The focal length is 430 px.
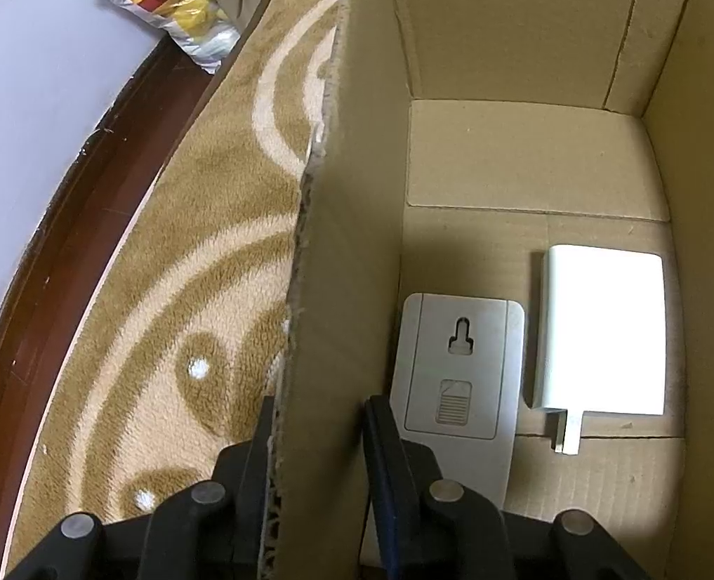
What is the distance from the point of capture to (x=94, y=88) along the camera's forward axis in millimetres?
803

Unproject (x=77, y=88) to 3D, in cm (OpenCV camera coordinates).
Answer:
(-62.6, -46.7, 75.8)

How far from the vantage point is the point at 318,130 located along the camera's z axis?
0.288ft

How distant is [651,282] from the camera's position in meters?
0.140

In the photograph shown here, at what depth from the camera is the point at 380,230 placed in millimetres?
143

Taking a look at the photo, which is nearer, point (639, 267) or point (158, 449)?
point (639, 267)

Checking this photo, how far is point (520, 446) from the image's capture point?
0.501 ft

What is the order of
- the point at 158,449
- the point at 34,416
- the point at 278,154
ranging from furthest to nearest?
the point at 34,416, the point at 278,154, the point at 158,449

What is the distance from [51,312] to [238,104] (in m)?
0.848

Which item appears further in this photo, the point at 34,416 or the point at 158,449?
the point at 34,416

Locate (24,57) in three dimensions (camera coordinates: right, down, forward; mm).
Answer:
(-668, -487, 592)

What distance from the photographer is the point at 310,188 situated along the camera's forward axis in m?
0.081

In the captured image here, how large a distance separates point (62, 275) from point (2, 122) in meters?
0.394

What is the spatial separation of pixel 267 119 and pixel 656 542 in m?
0.321

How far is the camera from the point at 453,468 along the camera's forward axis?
5.66 inches

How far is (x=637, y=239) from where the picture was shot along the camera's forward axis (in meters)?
0.171

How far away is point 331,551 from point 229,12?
3.364ft

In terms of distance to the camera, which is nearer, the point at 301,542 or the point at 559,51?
the point at 301,542

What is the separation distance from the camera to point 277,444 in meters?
0.069

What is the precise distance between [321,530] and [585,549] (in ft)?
0.192

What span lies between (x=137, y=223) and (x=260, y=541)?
0.252 m

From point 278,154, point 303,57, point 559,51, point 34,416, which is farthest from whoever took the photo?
point 34,416

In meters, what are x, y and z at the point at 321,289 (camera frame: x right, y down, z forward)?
(-0.007, 0.000, 0.088)
